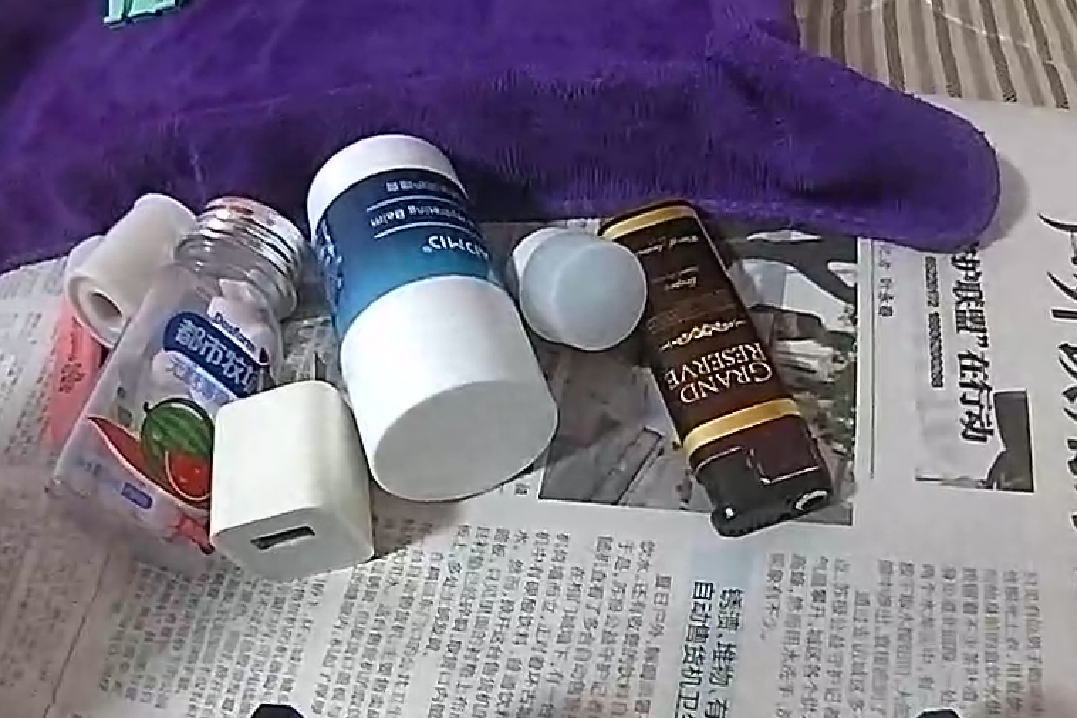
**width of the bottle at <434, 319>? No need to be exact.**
~0.03 m

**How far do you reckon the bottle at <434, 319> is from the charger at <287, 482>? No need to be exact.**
~0.04 m

